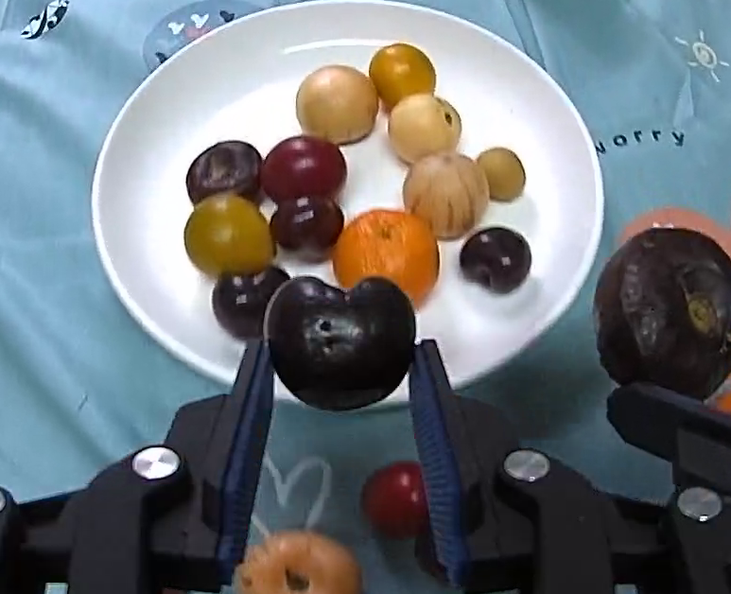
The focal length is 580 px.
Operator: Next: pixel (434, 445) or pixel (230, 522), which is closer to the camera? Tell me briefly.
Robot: Closer: pixel (230, 522)
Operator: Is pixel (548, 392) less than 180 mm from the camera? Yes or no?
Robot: No
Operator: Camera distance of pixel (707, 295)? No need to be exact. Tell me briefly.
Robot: Depth: 123 mm.
